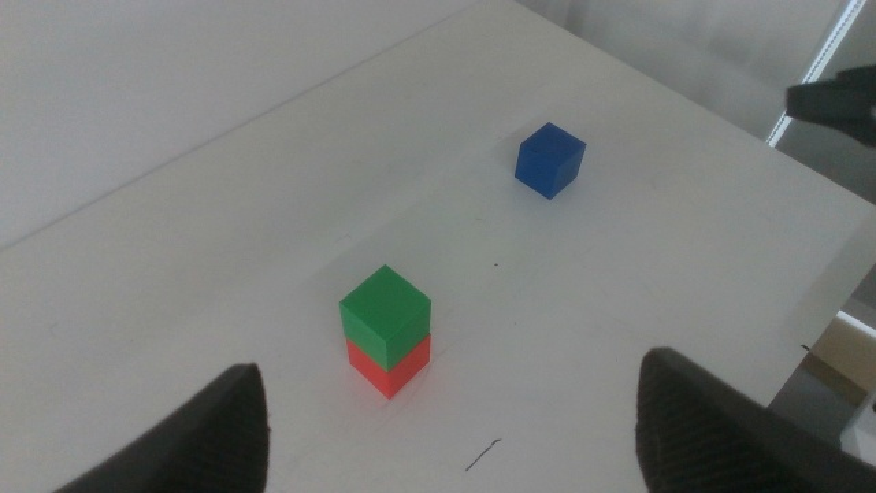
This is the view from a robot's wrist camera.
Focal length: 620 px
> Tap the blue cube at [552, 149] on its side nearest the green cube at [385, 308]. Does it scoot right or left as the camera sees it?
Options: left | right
right
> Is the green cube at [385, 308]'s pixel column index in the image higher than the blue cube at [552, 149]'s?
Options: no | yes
no
